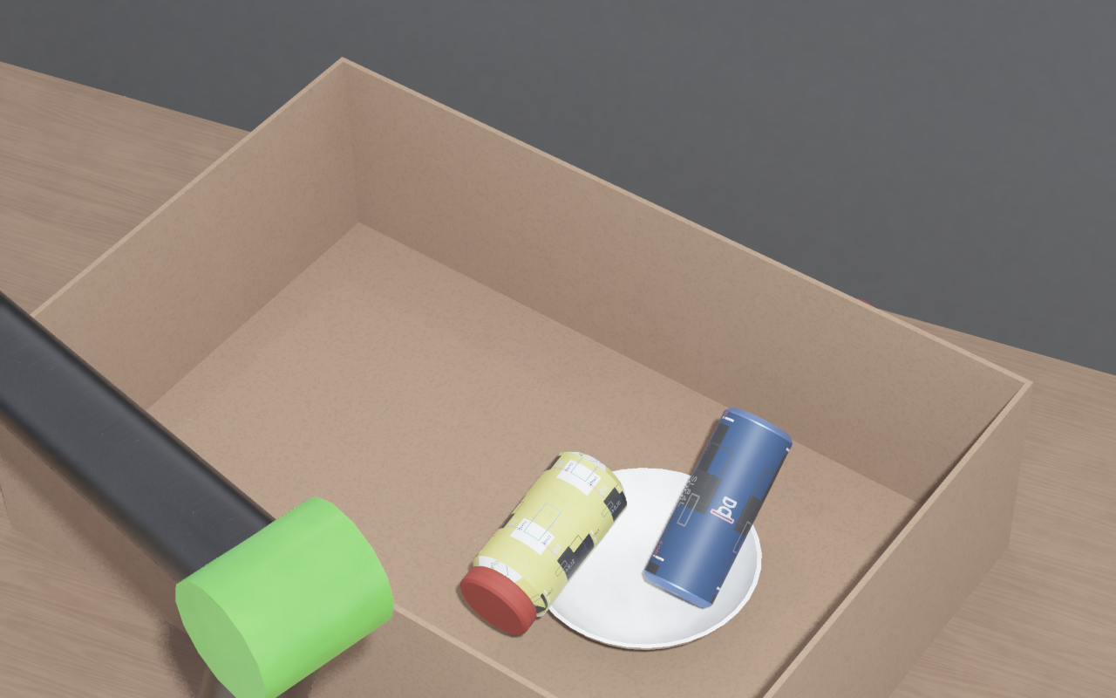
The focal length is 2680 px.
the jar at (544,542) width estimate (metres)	0.06
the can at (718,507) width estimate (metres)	0.05
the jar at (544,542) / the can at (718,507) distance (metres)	0.13
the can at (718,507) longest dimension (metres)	0.13
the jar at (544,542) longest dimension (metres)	0.13
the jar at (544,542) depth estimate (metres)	1.80
